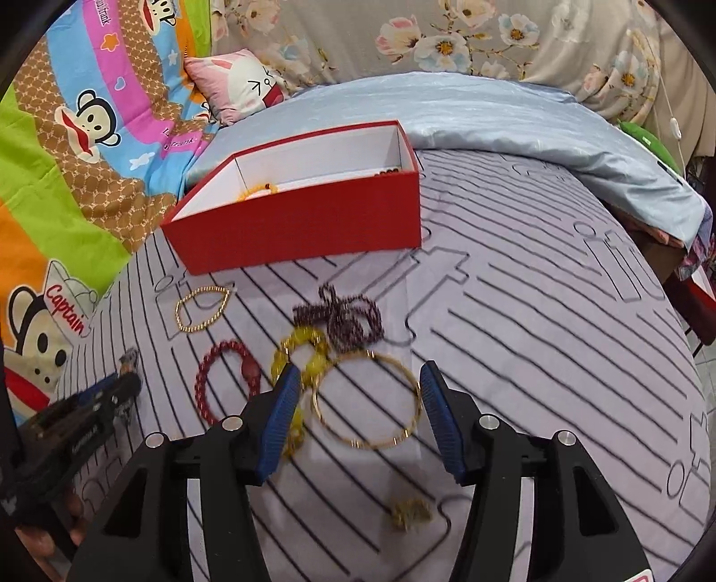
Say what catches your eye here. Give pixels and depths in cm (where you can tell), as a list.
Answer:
- red box [309, 220]: 19.6 cm
- yellow bead bracelet [298, 353]
- gold bead bracelet [201, 308]
- small gold trinket [410, 514]: 9.6 cm
- dark purple bead string [339, 315]
- red bead bracelet [225, 381]

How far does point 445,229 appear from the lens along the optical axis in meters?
0.23

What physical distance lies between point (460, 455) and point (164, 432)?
186mm

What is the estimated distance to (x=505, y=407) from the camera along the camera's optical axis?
0.410ft

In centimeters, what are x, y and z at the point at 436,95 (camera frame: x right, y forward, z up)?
(20.4, 56.7, 54.6)

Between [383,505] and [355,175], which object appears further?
[355,175]

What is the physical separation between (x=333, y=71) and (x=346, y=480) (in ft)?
4.11

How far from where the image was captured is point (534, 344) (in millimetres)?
144

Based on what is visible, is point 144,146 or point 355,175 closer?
point 355,175

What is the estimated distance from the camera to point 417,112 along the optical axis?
42.4 cm

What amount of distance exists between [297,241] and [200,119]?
736 mm

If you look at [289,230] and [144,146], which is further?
[144,146]

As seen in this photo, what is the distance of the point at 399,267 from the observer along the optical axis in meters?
0.20

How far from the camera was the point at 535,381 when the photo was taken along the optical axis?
0.423 feet

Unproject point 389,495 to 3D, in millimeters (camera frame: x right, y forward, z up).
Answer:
(15, 108, -92)

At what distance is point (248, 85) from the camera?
2.316ft

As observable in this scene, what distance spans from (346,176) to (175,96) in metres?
0.76

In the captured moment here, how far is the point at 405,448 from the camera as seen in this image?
12.3 centimetres
